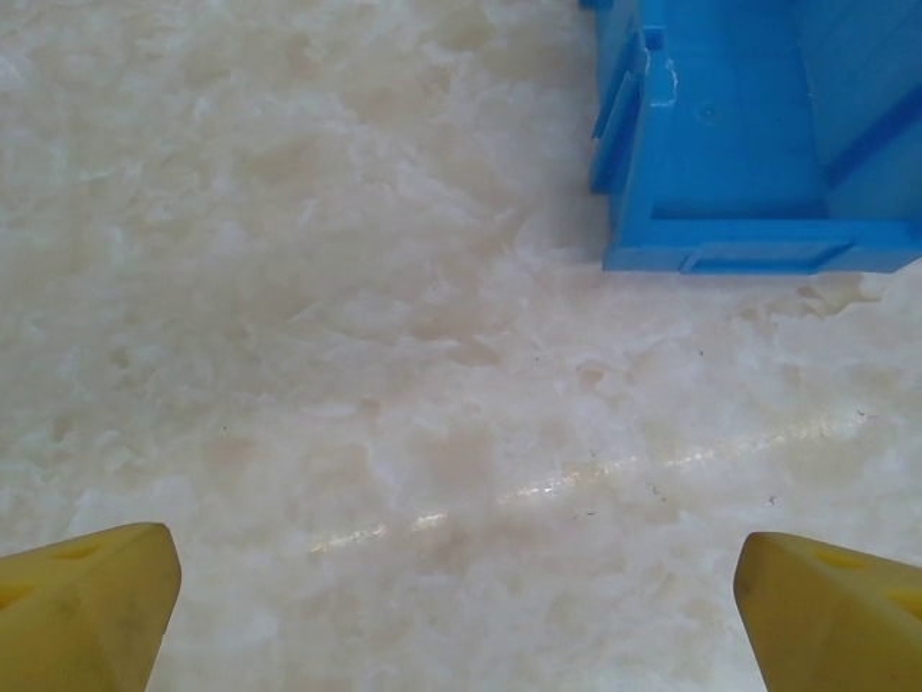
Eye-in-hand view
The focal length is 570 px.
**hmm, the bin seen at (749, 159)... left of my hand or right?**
right

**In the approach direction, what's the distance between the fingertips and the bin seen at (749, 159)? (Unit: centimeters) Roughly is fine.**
roughly 29 cm

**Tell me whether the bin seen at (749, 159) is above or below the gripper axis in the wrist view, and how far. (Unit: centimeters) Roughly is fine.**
3 cm up

